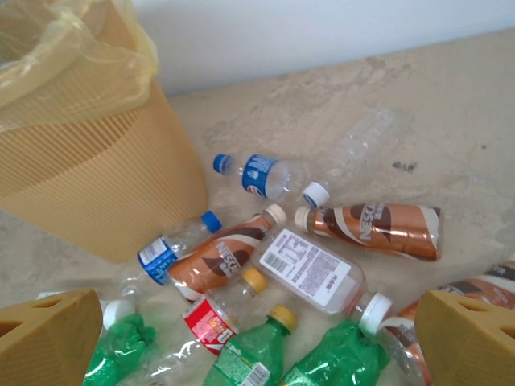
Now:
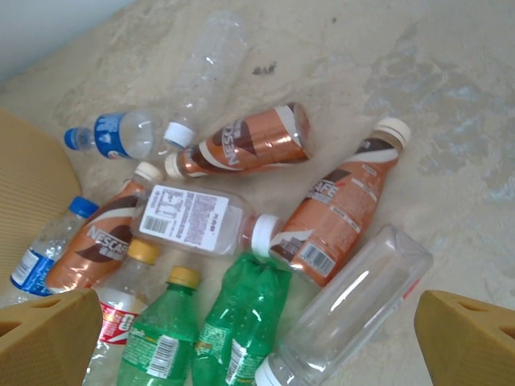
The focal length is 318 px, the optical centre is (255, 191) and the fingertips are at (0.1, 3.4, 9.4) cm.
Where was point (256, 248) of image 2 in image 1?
[365, 321]
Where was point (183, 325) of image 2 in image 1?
[275, 361]
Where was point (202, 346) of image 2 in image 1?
out of view
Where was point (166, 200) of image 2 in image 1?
[291, 245]
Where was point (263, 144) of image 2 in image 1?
[400, 233]
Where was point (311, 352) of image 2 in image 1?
out of view
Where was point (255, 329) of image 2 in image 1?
out of view
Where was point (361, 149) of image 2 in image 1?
[493, 273]
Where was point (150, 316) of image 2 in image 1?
[247, 339]
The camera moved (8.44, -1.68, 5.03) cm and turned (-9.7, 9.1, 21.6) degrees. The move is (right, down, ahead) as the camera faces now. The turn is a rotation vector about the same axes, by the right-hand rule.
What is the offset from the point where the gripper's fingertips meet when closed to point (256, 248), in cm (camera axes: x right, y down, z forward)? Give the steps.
Same point in image 1: (365, 321)
Lens distortion: small
Corrected for the turn = (365, 321) rotated by (9.7, -9.1, -21.6) degrees = (335, 223)
Parallax in x = 335 - 256 = 79 px
Pixels from centre = 335 - 255 = 80 px
Depth = (focal length * move right - pixels from centre * move ahead) / parallax = (318 * 8.44 - 80 * 5.03) / 79 = (2683.92 - 402.4) / 79 = 2281.52 / 79 = 28.9 cm
Right of the camera = (x - centre x) * depth / focal length = (256 - 255) * 28.9 / 318 = 0.1 cm
Down from the camera = (y - centre y) * depth / focal length = (248 - 191) * 28.9 / 318 = 5.2 cm
Offset = (right, down, depth) - fingertips = (0.1, 5.2, 28.9) - (0.1, 3.4, 9.4) = (0.0, 1.8, 19.5) cm
Between the fingers? no
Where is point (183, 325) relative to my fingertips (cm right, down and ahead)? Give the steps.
Same point in image 1: (275, 361)
Lens distortion: small
Corrected for the turn = (275, 361) rotated by (9.7, -9.1, -21.6) degrees = (273, 288)
Parallax in x = 273 - 183 = 90 px
Pixels from centre = 273 - 255 = 18 px
Depth = (focal length * move right - pixels from centre * move ahead) / parallax = (318 * 8.44 - 18 * 5.03) / 90 = (2683.92 - 90.54) / 90 = 2593.38 / 90 = 28.8 cm
Right of the camera ≈ -6.5 cm
Down from the camera ≈ 12.3 cm
Offset = (right, down, depth) - fingertips = (-6.5, 12.3, 28.8) - (0.1, 3.4, 9.4) = (-6.6, 8.9, 19.4) cm
Between the fingers? no
